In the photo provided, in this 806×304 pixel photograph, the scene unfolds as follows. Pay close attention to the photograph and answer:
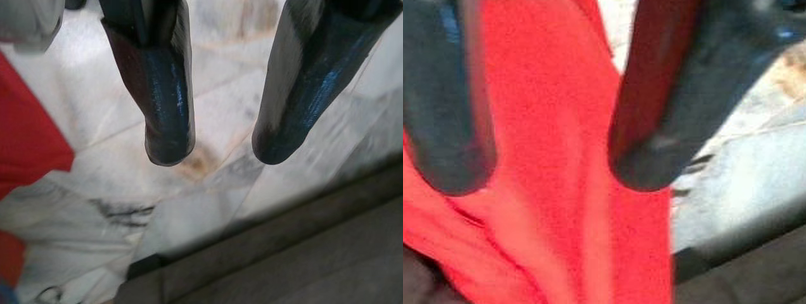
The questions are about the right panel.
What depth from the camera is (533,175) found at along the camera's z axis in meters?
0.200

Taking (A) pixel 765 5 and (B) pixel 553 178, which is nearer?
(A) pixel 765 5

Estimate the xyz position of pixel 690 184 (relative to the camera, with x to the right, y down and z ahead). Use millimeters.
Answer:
(156, 62, 954)

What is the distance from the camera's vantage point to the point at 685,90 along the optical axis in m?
0.070

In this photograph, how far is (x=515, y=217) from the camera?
0.195 meters

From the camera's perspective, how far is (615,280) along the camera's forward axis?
26.6 cm

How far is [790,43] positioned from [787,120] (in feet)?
3.048

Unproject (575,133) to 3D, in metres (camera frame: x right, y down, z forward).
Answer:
(-0.013, -0.008, 0.222)

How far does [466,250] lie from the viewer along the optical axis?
19.7cm

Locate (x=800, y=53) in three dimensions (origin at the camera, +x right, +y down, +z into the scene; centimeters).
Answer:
(30.6, -15.2, 86.5)

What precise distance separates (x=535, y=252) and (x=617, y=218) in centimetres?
6.1

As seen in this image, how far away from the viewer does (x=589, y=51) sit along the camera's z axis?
10.34 inches

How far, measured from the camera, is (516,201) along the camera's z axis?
19.4cm

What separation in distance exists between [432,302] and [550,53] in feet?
0.445

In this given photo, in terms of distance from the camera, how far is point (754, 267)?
950 mm

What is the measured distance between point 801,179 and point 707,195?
201mm

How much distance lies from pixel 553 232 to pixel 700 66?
0.162 metres

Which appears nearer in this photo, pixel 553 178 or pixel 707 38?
pixel 707 38

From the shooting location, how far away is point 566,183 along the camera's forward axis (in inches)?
8.67

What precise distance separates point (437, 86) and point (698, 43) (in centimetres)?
3.2
